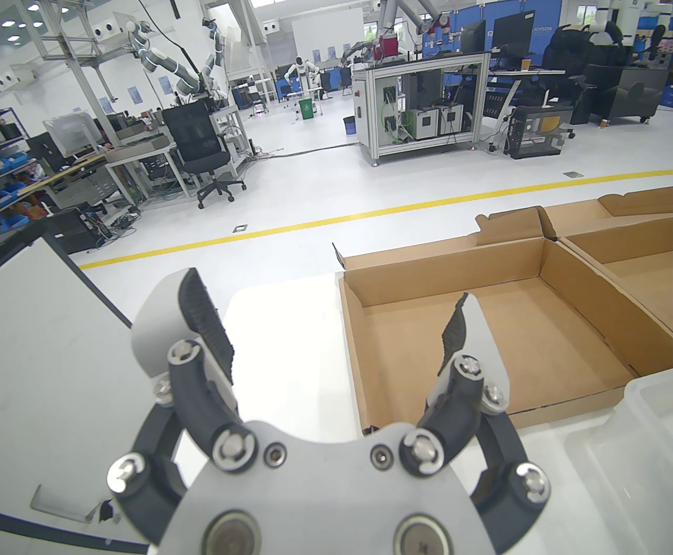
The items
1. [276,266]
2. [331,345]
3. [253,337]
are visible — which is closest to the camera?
[331,345]

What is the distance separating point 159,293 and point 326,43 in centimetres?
702.0

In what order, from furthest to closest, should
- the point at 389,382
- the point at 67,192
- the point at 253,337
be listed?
the point at 67,192, the point at 253,337, the point at 389,382

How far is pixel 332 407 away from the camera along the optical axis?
0.985ft

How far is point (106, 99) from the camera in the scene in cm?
329.3

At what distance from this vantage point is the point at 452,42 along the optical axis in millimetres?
2670

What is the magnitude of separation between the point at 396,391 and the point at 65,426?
47.4 centimetres

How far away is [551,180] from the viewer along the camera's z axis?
2014mm

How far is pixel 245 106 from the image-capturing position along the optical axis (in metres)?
5.83

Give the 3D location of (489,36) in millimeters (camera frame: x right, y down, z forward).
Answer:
(1739, -2629, 2447)

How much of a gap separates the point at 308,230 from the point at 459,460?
1.92m

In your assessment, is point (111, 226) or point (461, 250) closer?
point (461, 250)

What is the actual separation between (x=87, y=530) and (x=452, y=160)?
328.2cm

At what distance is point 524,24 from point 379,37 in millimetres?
1340

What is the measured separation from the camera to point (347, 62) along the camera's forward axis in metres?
3.99

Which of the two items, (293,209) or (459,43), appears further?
(459,43)

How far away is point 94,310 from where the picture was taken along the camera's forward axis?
0.46m

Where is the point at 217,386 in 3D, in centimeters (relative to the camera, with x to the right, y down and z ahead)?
(-3.6, 3.4, 8.0)

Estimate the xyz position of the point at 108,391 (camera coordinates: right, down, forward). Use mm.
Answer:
(-398, 200, 431)

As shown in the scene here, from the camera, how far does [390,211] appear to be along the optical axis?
2.05 m

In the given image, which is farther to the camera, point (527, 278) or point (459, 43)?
point (459, 43)

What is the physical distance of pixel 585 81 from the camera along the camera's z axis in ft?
7.35

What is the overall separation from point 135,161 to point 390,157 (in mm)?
3289
